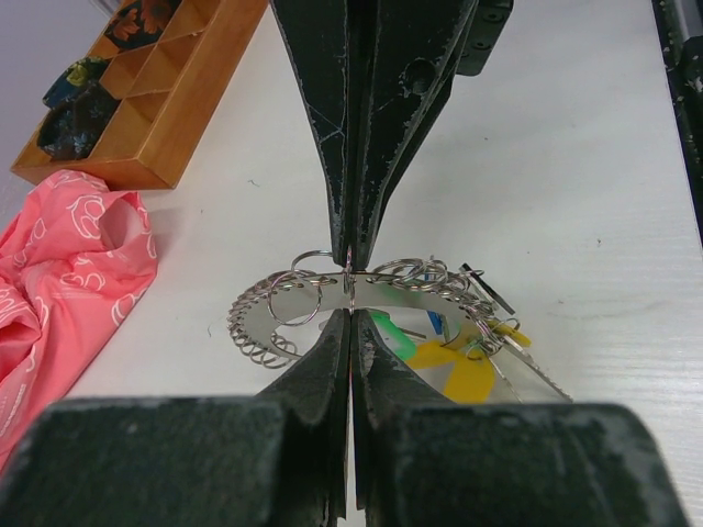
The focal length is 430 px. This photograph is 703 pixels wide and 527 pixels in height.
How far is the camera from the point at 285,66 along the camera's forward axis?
0.442 metres

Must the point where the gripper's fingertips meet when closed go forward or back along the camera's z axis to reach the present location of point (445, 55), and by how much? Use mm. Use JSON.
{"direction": "back", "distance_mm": 51}

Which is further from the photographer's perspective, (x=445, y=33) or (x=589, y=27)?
(x=589, y=27)

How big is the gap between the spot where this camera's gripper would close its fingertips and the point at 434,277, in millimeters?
39

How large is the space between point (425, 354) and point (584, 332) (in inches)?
3.19

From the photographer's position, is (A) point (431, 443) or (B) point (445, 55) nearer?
(A) point (431, 443)

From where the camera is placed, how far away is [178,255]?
0.376 meters

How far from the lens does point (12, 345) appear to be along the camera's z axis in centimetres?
33.8

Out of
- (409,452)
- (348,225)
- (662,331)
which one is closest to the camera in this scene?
(409,452)

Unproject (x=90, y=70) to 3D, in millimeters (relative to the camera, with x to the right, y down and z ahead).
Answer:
(-326, -233, 516)

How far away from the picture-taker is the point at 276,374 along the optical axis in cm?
27.8

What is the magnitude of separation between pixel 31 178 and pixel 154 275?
0.283m

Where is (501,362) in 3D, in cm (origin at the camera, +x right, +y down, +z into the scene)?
(7.4, 5.2, 22.2)

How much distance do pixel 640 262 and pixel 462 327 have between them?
0.107 metres

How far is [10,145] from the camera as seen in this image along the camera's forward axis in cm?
55.5

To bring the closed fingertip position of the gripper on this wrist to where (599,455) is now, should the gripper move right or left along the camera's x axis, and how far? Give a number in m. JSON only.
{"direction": "right", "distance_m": 0.020}

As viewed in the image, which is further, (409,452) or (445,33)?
(445,33)

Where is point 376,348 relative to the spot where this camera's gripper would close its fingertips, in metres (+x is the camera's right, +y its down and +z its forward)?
(0.007, 0.002, -0.044)

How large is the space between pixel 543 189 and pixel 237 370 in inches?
9.04

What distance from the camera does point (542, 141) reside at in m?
0.272

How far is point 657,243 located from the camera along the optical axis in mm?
217

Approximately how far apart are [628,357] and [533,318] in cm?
4.6

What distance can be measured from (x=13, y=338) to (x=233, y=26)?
37.7cm

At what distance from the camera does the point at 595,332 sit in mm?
210

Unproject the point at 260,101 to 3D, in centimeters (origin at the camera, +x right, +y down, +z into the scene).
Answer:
(-9.8, -16.3, 43.2)

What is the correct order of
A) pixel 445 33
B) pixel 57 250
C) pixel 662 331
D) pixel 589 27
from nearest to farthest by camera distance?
pixel 445 33, pixel 662 331, pixel 589 27, pixel 57 250

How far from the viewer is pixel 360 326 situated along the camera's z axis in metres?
0.123
